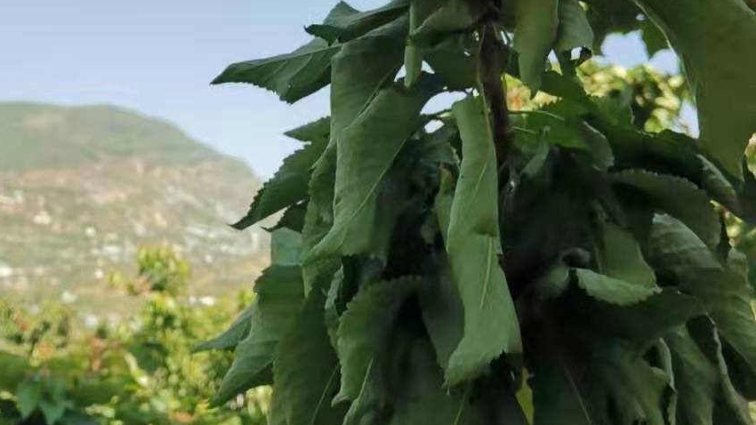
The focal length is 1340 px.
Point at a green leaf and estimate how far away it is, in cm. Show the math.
Location: (478, 250)
Edge pixels: (473, 96), (484, 370)
Apparent size = sqrt((484 - 473)^2 + (370 - 96)^2) = 274 px
Physical size ≈ 7.1 cm
Depth = focal length * physical size / apparent size = 1340 * 7.1 / 274 = 34.7 cm
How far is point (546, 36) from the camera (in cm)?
35.4
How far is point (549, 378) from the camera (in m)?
0.382
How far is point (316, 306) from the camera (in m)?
0.401
